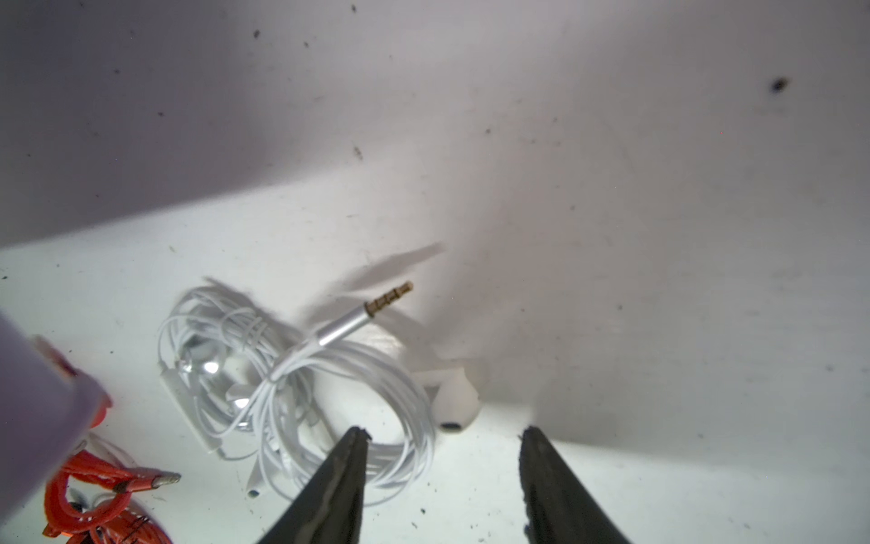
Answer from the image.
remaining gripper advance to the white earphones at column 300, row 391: 2.2 cm
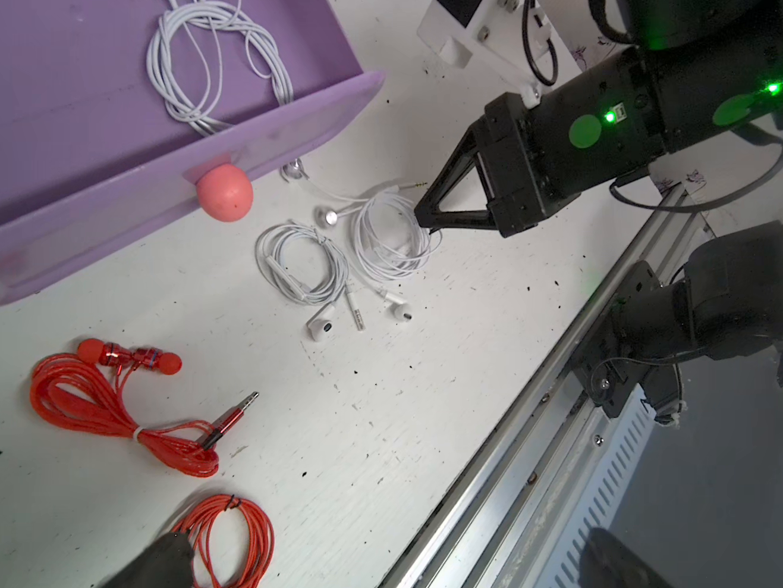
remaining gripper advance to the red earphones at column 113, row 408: 10.1 cm
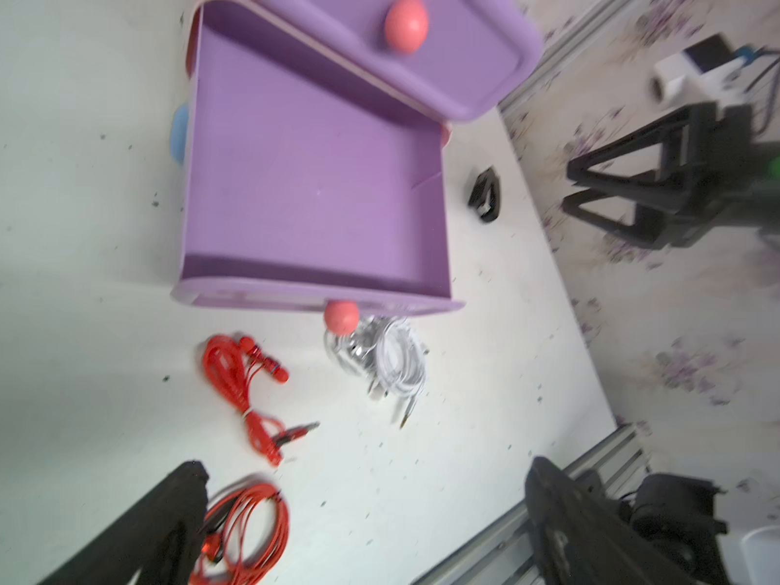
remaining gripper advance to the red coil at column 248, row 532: 6.7 cm
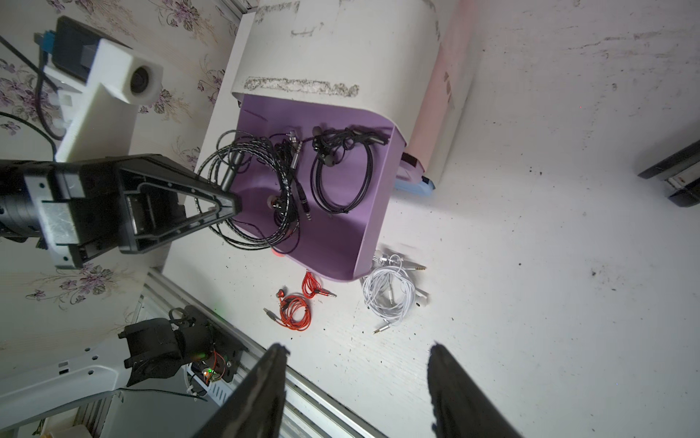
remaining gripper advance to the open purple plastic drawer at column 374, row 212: 12.1 cm
